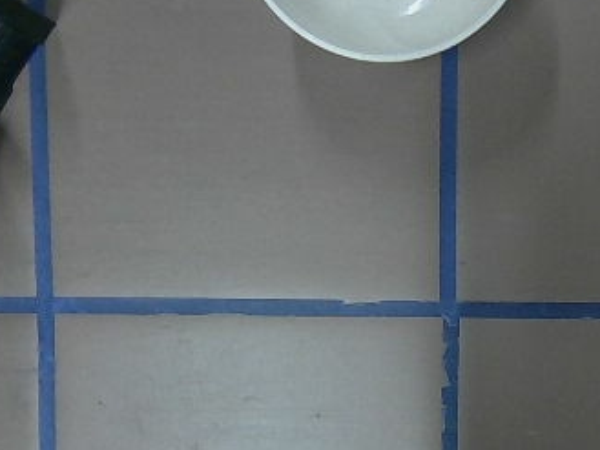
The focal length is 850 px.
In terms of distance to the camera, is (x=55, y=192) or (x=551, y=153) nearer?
(x=551, y=153)

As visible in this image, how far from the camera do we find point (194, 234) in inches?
20.11

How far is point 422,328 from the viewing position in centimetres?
49.2

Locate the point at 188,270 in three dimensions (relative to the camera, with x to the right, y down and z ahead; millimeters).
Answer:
(-65, 27, 511)

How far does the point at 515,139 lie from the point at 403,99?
69 mm

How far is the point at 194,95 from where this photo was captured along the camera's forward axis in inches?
20.17

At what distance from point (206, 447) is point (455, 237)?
7.60 inches

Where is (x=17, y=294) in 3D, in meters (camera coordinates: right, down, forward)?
(-0.165, 0.042, 0.523)

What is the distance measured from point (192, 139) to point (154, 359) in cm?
13.2

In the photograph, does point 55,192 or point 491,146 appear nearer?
point 491,146

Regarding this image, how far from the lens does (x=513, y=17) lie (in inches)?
19.26

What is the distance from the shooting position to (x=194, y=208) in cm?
51.1

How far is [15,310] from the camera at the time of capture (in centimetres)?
52.3

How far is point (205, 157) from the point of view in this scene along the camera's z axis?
51.1 centimetres

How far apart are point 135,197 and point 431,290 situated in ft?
0.594

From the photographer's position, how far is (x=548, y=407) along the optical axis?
0.481 meters

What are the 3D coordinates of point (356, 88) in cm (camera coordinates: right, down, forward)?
(3.3, -7.9, 50.0)

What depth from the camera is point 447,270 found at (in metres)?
0.491

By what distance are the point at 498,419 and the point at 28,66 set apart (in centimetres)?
34.3

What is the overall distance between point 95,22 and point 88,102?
0.151ft
